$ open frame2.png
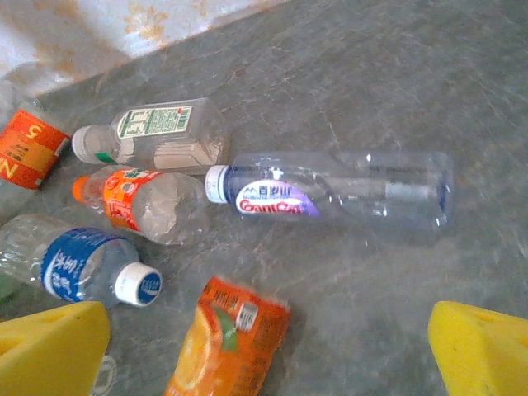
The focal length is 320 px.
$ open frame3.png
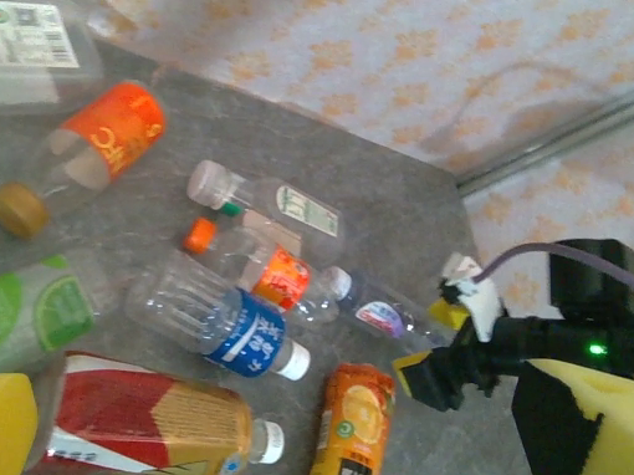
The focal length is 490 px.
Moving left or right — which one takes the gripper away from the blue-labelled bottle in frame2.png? left
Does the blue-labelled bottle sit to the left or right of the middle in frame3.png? left
